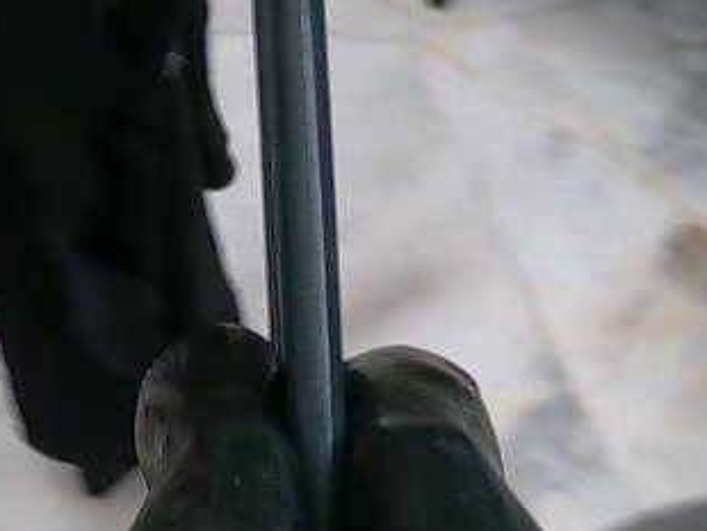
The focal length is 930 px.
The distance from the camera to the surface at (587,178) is 41.9 inches.
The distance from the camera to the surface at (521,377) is 36.6 inches.
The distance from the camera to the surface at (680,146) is 43.9 inches.
